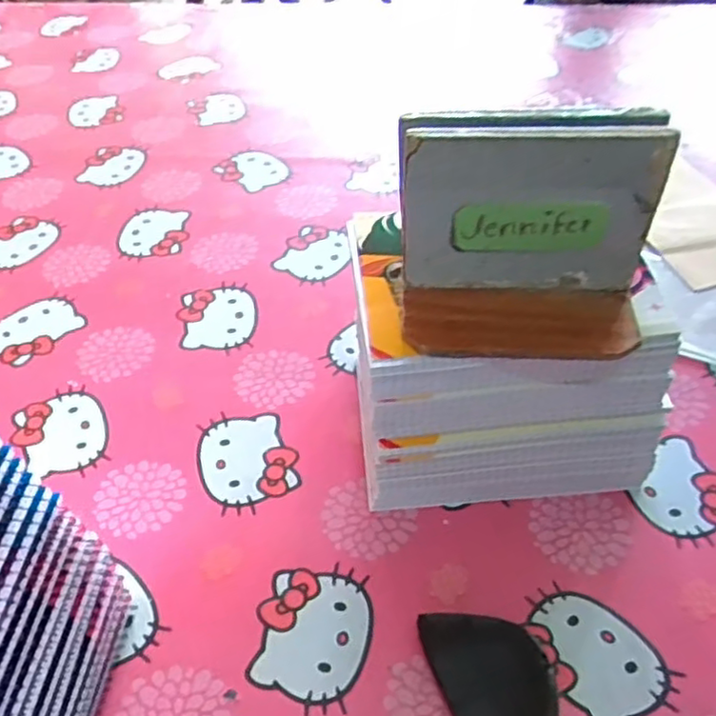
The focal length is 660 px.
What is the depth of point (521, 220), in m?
0.359
